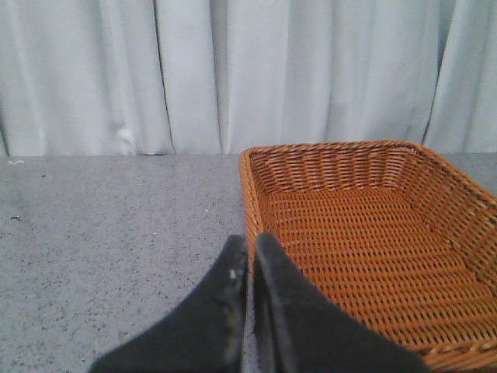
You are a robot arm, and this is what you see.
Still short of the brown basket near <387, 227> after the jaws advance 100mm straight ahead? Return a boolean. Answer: true
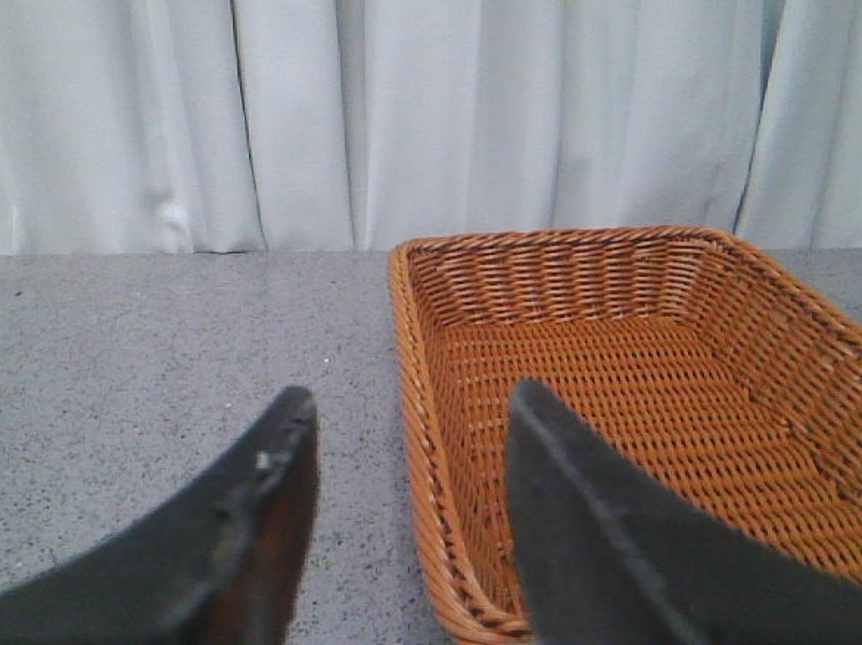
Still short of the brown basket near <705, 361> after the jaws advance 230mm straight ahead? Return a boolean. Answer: true
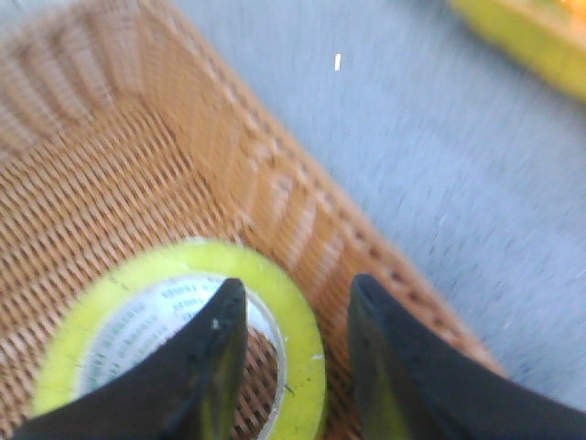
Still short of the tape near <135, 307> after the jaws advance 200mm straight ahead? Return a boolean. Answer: false
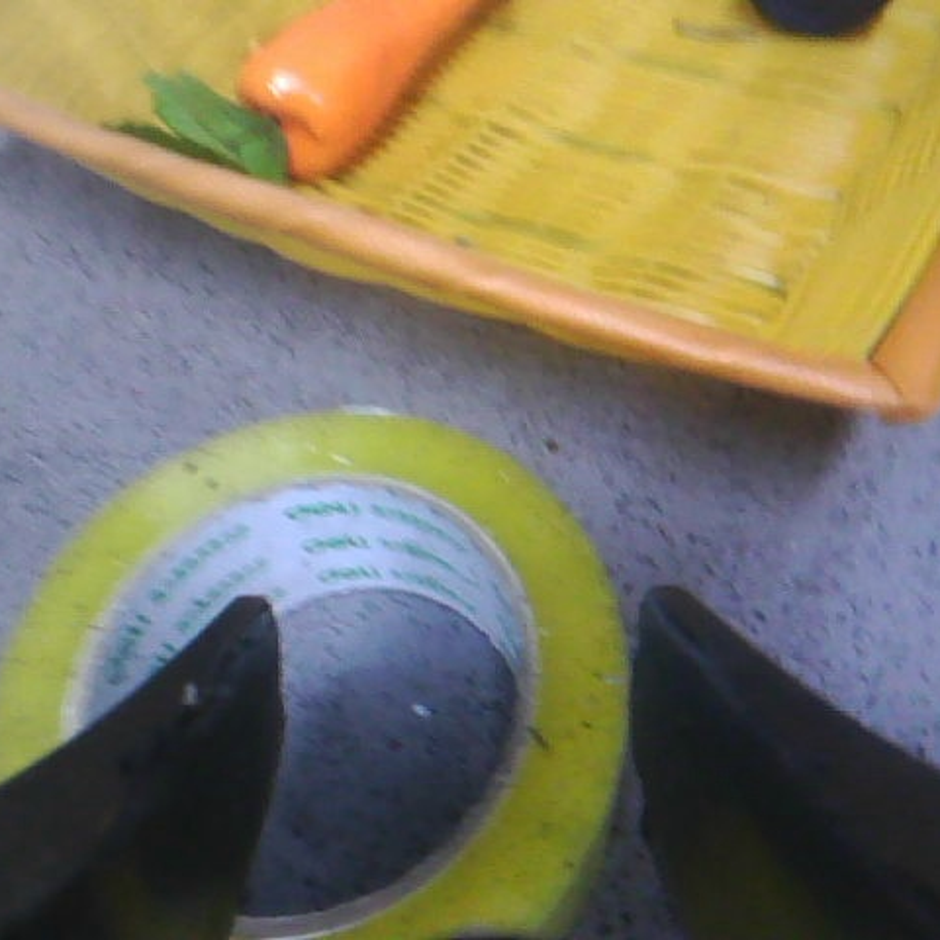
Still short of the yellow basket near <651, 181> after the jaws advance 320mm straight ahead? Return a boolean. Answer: false
